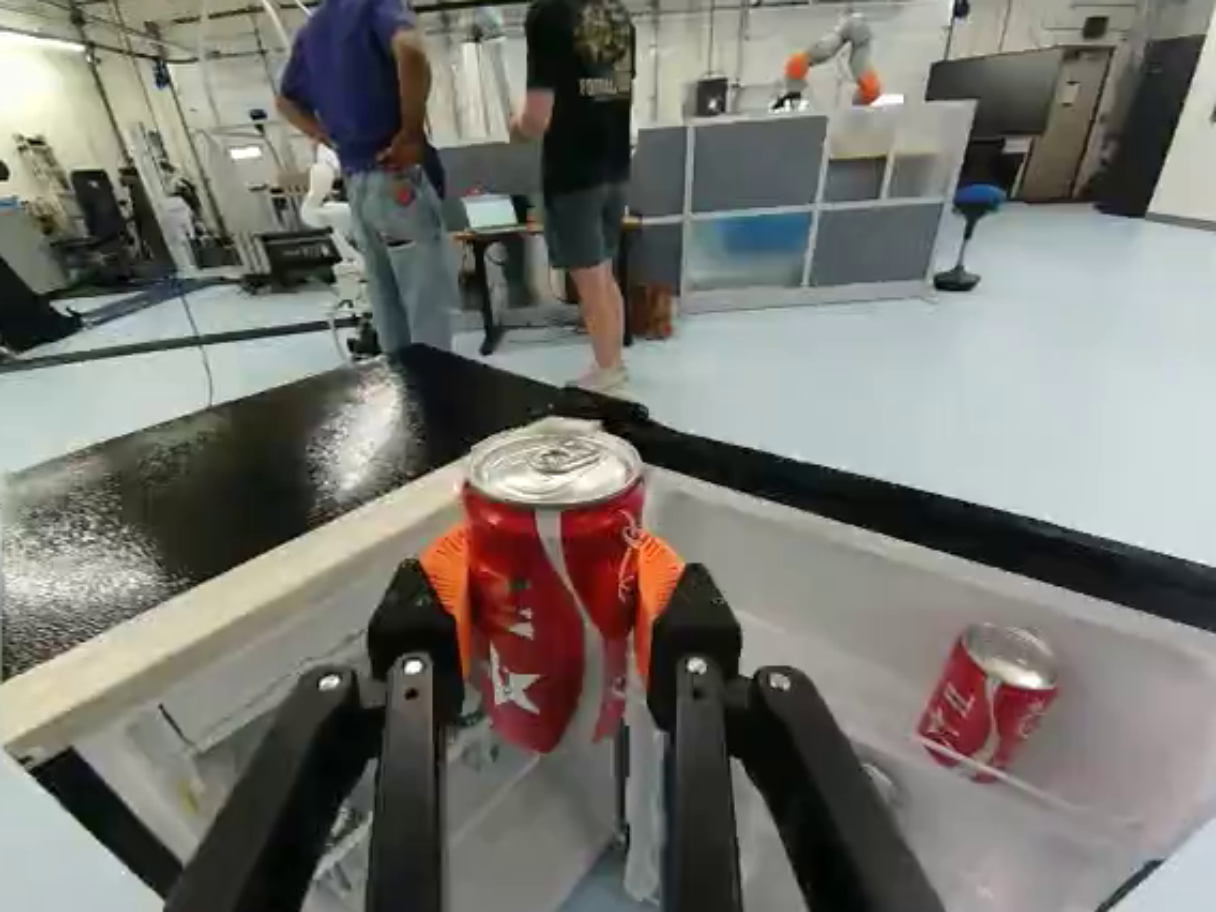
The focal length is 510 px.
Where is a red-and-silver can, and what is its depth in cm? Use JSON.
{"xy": [998, 686], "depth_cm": 31.0}
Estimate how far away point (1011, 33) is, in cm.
645.3
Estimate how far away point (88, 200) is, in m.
5.621
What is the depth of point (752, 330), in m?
3.360
